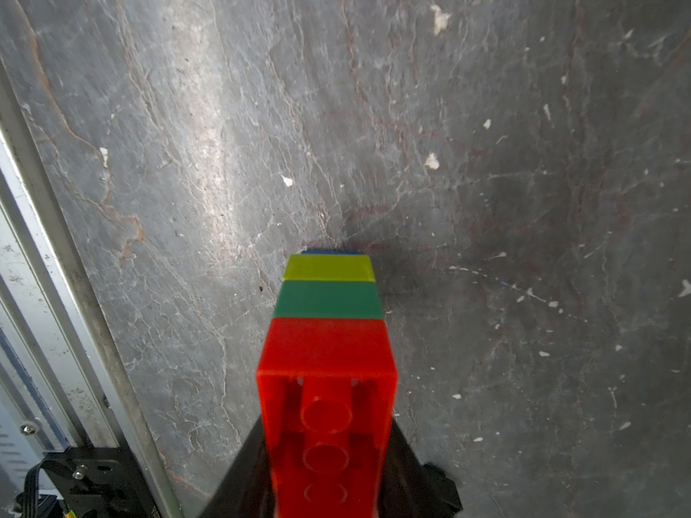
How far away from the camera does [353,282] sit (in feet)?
0.30

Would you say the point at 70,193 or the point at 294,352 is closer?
the point at 294,352

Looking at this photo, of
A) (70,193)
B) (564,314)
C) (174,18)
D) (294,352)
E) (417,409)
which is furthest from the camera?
(417,409)

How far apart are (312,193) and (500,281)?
0.379ft

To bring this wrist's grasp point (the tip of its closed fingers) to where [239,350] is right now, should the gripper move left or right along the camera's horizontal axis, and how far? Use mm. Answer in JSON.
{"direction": "left", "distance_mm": 66}

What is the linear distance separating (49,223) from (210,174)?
3.83 inches

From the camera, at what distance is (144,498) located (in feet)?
0.81

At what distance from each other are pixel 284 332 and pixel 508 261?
14.1cm

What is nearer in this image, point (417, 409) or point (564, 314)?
point (564, 314)

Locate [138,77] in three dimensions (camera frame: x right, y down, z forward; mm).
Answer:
(-91, -74, 123)

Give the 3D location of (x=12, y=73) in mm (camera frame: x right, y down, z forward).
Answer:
(-147, -76, 120)

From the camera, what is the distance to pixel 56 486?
21.5 centimetres

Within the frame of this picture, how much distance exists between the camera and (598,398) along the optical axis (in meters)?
0.21

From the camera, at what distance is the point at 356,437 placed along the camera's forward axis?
0.243 ft

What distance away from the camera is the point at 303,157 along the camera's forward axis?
0.454ft

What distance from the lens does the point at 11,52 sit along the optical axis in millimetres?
117

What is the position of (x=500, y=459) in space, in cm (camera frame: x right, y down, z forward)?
(12.4, 15.1, 24.0)

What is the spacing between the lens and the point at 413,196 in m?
0.15

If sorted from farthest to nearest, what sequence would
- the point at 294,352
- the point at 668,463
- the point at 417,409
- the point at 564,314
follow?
the point at 668,463
the point at 417,409
the point at 564,314
the point at 294,352

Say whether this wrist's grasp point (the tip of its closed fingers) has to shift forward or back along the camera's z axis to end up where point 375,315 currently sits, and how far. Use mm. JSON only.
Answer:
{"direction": "back", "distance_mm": 17}

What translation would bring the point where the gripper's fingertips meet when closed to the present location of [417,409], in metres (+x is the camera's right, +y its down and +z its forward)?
(0.056, 0.052, 0.120)

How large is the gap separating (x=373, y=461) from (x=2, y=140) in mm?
206

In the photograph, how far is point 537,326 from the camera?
0.18 metres

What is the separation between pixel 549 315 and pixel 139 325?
0.25m

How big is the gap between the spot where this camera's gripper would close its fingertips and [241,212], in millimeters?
104

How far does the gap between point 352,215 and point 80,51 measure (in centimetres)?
13.5

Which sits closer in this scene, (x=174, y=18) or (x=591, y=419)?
(x=174, y=18)
